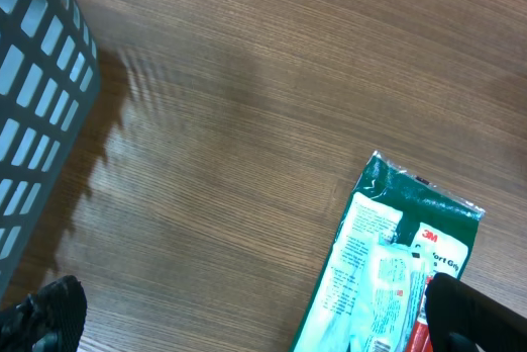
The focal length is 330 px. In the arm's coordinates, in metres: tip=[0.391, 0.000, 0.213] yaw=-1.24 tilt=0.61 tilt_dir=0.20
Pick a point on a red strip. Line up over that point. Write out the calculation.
Red strip: pixel (419, 342)
Going straight down, the gripper lands at: (233, 246)
Gap right in the picture ≈ 0.160 m
Gap up in the picture ≈ -0.079 m
Picture right, in the arm's axes = (cos(yaw), sin(yaw)) = (cos(-1.24), sin(-1.24)) = (0.325, -0.946)
Picture up, in the arm's axes = (-sin(yaw), cos(yaw)) = (0.946, 0.325)
Move = gap right × picture right + gap up × picture up = 0.160 × (0.325, -0.946) + (-0.079) × (0.946, 0.325) = (-0.023, -0.177) m
Goal = tip + move = (0.391, 0.000) + (-0.023, -0.177) = (0.368, -0.177) m
Length of the move = √((-0.023)² + (-0.177)²) = 0.178 m
Lined up already (within 0.02 m)? 0.178 ≥ 0.02, so no
